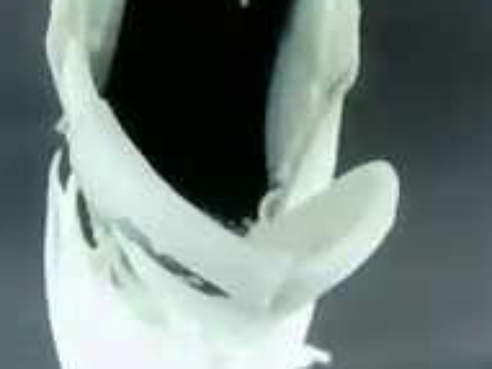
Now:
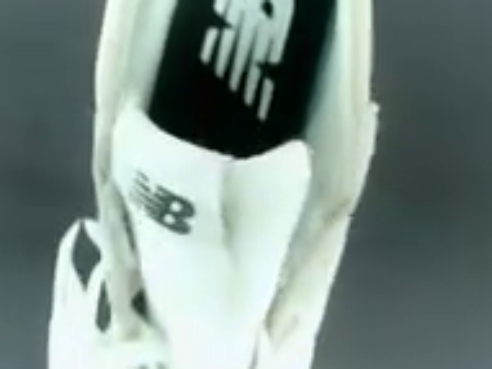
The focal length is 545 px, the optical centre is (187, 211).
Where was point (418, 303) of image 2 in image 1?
[437, 200]
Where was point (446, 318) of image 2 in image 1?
[469, 216]
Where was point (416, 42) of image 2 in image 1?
out of view
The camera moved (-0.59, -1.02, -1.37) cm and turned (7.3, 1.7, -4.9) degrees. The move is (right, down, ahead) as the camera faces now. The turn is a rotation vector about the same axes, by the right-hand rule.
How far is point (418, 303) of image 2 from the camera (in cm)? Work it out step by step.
In image 1: (437, 200)
Lens distortion: too large to triangulate
Depth by eye ~ 23.3 cm
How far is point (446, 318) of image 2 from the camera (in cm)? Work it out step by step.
In image 1: (469, 216)
Lens distortion: too large to triangulate
Depth by eye ~ 23.2 cm
